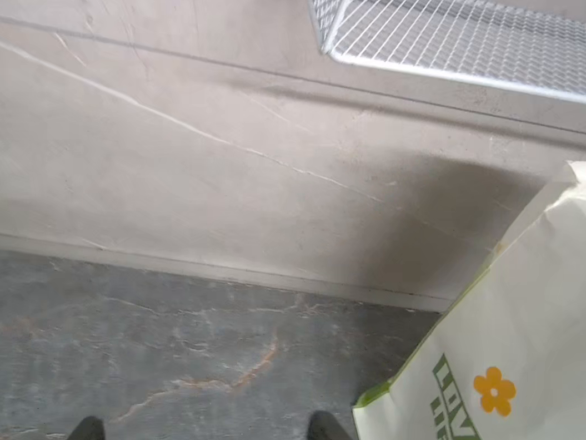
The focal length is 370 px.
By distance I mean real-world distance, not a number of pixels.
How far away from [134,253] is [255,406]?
211mm

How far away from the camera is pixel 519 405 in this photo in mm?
249

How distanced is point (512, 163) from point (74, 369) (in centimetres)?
45.9

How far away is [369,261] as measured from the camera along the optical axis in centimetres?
49.3

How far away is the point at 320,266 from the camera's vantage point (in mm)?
490

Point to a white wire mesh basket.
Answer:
(482, 35)

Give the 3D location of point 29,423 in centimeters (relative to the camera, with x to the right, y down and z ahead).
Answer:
(-21.7, 15.9, 26.8)

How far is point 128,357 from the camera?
335 mm

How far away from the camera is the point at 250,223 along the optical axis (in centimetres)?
42.7

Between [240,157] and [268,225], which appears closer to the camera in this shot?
[240,157]

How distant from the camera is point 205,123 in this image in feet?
1.115

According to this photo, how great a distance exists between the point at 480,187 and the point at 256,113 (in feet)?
0.810

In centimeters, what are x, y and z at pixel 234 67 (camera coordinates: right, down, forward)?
(-5.1, -12.0, 31.2)

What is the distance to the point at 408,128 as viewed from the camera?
1.240ft

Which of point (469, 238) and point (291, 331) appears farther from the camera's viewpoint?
point (469, 238)

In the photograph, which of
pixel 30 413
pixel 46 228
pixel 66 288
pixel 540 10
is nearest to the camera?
pixel 30 413

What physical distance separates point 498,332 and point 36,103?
0.396 m

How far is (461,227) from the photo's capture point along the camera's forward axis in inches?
18.66
